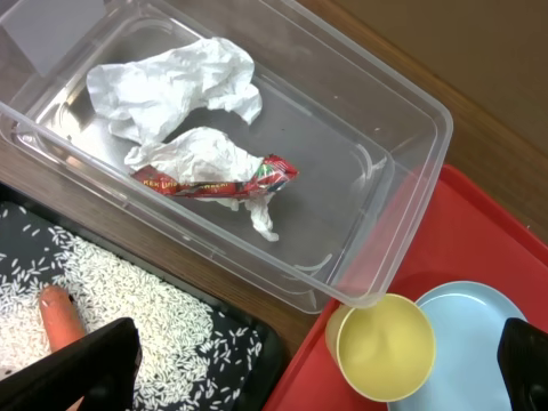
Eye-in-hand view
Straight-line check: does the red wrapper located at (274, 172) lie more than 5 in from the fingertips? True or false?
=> true
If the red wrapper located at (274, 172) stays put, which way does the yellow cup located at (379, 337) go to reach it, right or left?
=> left
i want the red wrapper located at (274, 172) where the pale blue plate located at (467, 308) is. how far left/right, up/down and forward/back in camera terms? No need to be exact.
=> 8 in to the right, 5 in down, 4 in forward
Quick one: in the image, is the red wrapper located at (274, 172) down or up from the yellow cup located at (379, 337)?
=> up
